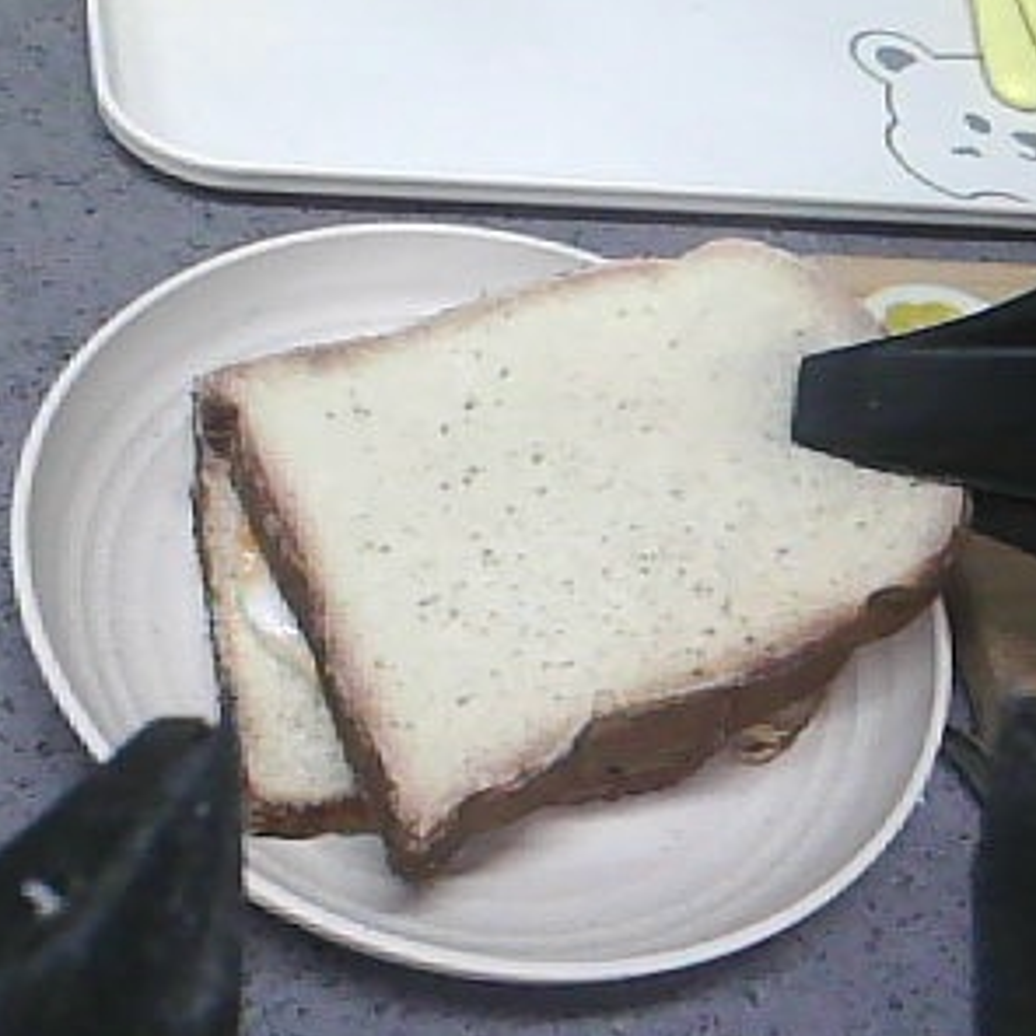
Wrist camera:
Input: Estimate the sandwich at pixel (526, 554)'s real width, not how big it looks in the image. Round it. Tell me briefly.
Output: Best guess: 0.13m.
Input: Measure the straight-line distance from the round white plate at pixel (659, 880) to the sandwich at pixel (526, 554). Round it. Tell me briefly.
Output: Straight line: 0.07m.
